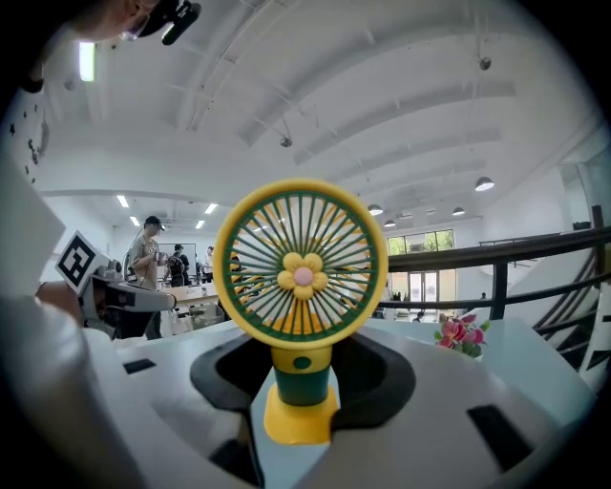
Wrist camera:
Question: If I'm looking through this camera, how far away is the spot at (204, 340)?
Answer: Around 0.44 m

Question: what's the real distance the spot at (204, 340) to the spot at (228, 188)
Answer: Around 2.52 m

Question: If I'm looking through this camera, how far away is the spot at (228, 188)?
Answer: Around 2.26 m

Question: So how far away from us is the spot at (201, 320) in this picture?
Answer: Around 0.90 m

